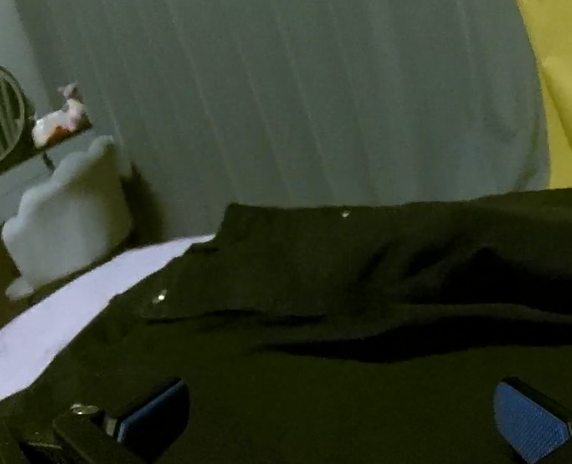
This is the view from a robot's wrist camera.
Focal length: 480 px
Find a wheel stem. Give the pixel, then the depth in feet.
I can't find the wheel stem in this picture.

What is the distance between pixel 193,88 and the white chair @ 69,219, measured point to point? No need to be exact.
2 feet or so.

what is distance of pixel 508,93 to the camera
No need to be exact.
It's 3 feet away.

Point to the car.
I can't see the car here.

